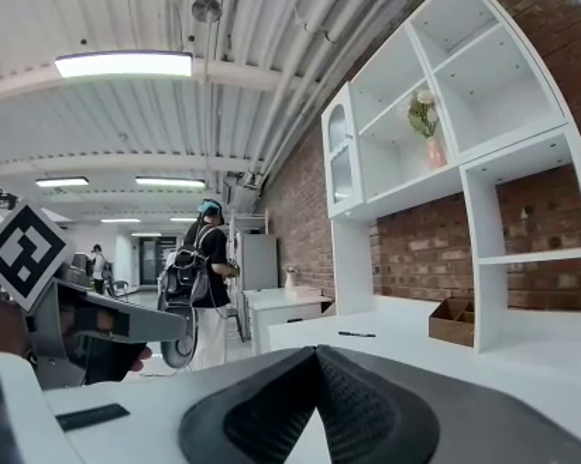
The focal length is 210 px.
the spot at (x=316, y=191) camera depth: 201.6 centimeters
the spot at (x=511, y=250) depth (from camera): 50.4 centimeters
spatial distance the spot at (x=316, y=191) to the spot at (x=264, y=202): 226.6 centimeters
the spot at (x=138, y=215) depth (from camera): 439.0 centimeters
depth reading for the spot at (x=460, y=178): 52.9 centimeters
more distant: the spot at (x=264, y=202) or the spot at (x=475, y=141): the spot at (x=264, y=202)
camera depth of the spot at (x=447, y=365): 37.6 centimeters
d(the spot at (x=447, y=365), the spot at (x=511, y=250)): 47.7 centimeters
